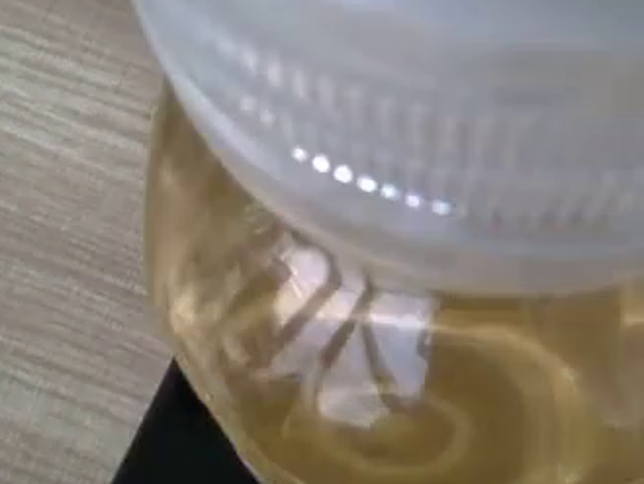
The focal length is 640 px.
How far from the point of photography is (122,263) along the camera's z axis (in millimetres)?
186

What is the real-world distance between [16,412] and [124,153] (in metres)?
0.08

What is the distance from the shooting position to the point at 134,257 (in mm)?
187

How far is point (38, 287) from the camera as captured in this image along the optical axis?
0.18 metres

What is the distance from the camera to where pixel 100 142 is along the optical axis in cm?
19.2

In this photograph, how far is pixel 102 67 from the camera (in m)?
0.20

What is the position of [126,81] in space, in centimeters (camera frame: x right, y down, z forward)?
(-5.8, -4.8, 19.6)

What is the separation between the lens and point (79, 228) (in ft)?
0.61

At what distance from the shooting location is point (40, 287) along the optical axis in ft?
0.60

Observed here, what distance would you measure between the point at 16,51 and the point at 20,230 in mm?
54

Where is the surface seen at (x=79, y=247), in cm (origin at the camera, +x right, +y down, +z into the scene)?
(-6.8, 0.2, 18.6)

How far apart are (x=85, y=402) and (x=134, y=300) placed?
0.03 meters

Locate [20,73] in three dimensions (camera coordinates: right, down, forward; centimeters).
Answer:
(-8.8, -5.0, 19.4)

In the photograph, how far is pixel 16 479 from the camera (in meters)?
0.17

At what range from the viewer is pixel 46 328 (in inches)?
7.15
